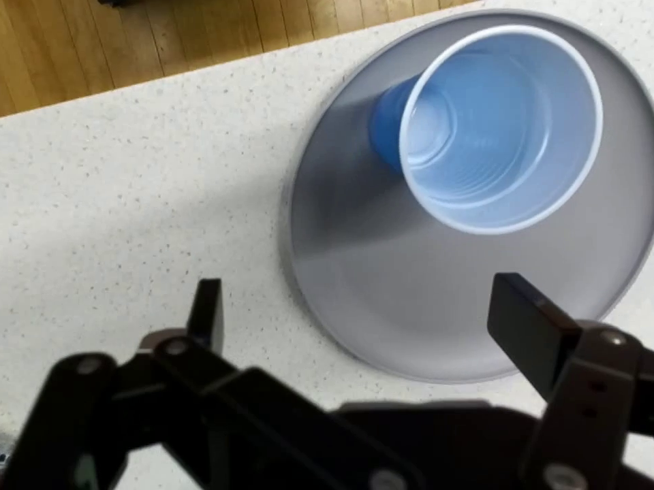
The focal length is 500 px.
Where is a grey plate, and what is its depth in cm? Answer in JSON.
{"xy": [393, 273], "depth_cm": 36.7}
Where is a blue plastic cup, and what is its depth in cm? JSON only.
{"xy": [484, 128], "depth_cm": 30.2}
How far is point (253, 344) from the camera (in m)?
0.382
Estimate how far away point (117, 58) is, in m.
1.113
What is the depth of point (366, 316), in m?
0.373
